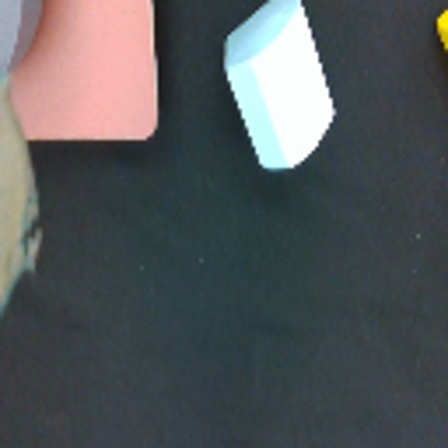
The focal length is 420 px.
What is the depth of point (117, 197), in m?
0.31
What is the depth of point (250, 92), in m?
0.24
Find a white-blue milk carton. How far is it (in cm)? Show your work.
Pixel: (278, 85)
Edge pixels: (235, 100), (321, 71)
Size in the image = √((321 - 235)² + (100 - 71)²) = 91 px
Real size ≈ 5.0 cm
Depth = focal length · real size / size in the image = 420 · 5.0 / 91 = 23.1 cm
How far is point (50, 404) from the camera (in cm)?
36.7
